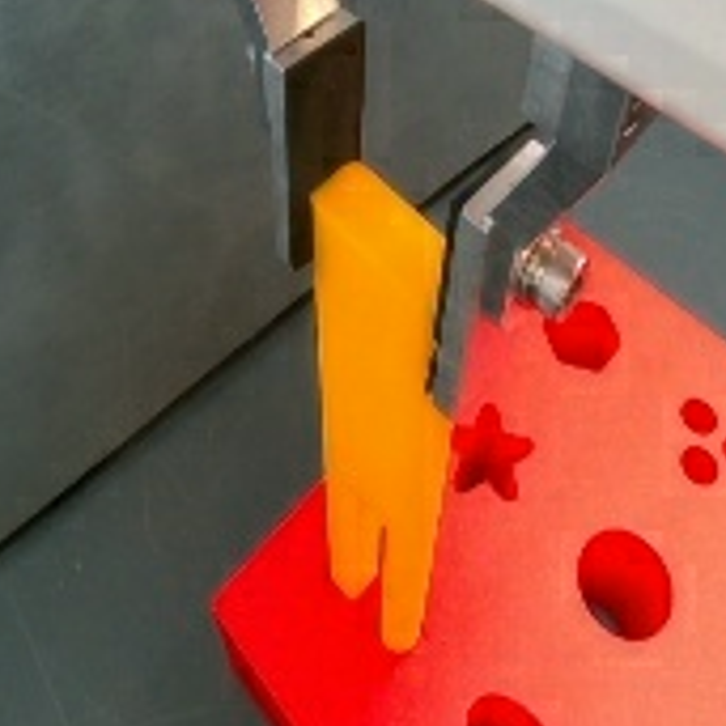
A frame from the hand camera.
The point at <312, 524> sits 26.9cm from the camera.
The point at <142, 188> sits 32.9cm from the camera.
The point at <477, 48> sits 42.1cm from the camera.
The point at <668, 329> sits 31.7cm from the camera.
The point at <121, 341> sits 33.1cm from the camera.
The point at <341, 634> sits 24.7cm from the camera.
